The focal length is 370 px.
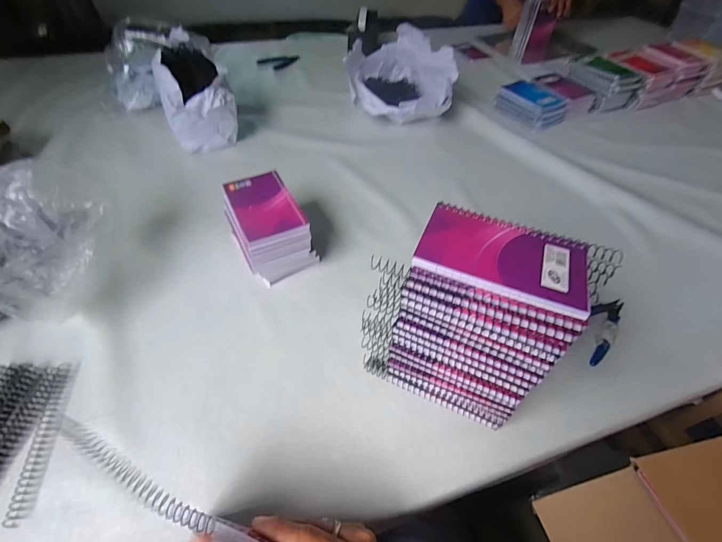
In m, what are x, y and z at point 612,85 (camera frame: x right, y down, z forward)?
(0.577, -0.425, 0.838)

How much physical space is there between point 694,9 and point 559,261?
1.37 metres

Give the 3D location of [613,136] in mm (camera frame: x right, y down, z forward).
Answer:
(573, -305, 829)

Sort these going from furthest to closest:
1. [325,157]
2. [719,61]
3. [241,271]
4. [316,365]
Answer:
[719,61], [325,157], [241,271], [316,365]

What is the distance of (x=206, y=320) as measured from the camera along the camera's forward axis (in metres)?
0.46

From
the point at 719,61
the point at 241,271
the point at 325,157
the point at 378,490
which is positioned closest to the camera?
the point at 378,490

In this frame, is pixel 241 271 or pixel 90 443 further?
pixel 241 271

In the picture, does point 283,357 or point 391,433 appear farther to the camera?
point 283,357

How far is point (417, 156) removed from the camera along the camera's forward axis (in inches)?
28.65

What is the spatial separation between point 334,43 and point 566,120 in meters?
0.70

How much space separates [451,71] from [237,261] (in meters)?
0.59

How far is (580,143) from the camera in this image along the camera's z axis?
803 mm

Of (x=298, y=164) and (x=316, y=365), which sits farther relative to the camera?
(x=298, y=164)

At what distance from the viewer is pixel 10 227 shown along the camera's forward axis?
0.36 m

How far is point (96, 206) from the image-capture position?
1.553 feet

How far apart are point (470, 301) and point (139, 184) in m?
0.62

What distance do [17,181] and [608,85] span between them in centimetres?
109.1

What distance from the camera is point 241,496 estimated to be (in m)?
0.34

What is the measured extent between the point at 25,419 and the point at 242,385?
0.21 metres

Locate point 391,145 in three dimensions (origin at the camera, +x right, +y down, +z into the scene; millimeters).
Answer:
(64, -262, 762)

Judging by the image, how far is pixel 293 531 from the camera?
26.5cm

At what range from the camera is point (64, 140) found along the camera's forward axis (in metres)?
0.69

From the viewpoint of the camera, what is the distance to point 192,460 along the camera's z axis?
1.173 feet
